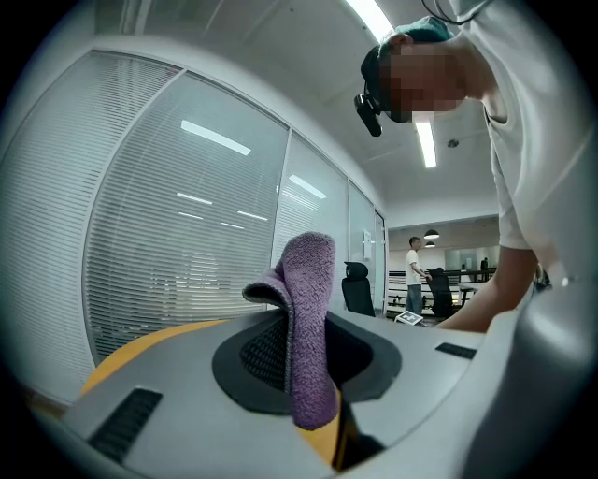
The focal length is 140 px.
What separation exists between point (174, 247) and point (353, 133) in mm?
3164

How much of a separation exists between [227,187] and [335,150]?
167.9cm

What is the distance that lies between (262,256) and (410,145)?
3.50m

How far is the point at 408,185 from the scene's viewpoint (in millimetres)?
3054

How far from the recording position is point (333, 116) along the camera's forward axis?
192.7 centimetres

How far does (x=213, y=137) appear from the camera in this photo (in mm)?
725

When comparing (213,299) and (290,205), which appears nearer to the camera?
(213,299)

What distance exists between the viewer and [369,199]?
251.2 cm

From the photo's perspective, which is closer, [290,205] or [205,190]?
[205,190]

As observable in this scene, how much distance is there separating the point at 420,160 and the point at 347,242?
9.673ft

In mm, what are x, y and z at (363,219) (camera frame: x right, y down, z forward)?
(1022, -304, 2191)

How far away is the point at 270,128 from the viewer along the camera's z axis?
3.455ft

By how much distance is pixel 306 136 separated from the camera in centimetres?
135.5

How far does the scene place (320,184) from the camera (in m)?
1.45

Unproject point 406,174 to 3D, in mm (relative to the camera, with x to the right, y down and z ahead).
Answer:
(2775, -1659, 2992)

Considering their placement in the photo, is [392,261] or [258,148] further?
[392,261]

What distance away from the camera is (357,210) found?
2.07m
